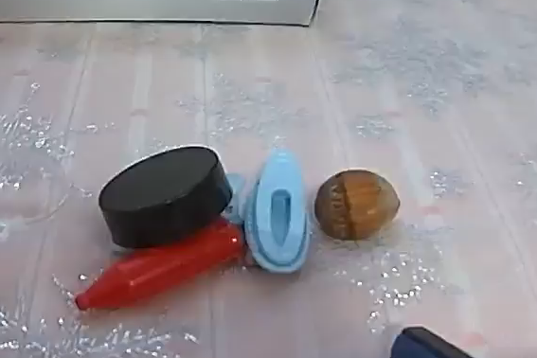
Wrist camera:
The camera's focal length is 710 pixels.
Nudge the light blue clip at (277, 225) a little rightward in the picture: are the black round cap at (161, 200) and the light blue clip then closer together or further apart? further apart
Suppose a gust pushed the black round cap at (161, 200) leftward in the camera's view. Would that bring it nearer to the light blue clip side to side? no
